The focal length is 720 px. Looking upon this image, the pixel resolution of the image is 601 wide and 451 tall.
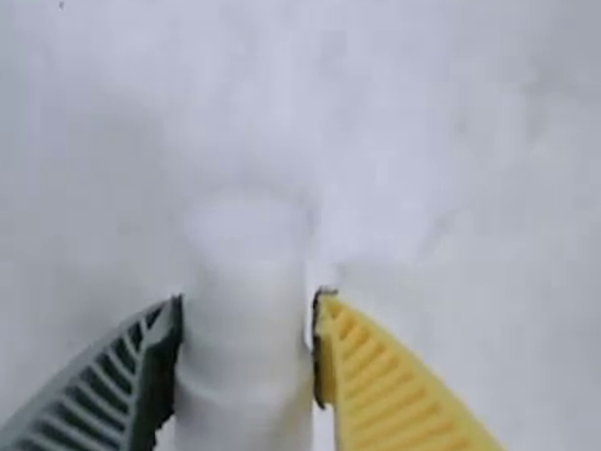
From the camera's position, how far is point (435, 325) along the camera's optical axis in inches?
6.11

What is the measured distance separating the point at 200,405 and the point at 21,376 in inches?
2.62

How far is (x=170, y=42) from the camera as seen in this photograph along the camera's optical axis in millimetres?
164

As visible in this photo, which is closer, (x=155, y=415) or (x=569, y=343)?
(x=155, y=415)

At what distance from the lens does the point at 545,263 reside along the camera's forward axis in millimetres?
154

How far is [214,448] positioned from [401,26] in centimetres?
9.7

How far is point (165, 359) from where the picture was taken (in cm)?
11.6

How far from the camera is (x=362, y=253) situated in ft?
0.517

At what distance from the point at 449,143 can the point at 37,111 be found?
0.095 metres

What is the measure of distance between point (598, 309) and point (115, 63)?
11.8 cm

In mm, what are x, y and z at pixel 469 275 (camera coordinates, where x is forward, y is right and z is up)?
(155, 36, -11)

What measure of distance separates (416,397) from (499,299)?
0.187 ft

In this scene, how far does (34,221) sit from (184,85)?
4.7 centimetres

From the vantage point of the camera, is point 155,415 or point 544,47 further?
point 544,47

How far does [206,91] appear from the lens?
163 millimetres

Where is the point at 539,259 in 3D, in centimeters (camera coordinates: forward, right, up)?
(15.4, 5.0, -0.7)

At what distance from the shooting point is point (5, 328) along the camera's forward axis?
164 mm

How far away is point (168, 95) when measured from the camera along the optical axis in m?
0.164

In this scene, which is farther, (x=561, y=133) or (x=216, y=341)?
(x=561, y=133)

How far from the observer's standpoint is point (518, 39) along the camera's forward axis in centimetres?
15.7

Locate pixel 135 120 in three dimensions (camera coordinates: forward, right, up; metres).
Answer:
(0.164, -0.038, 0.024)
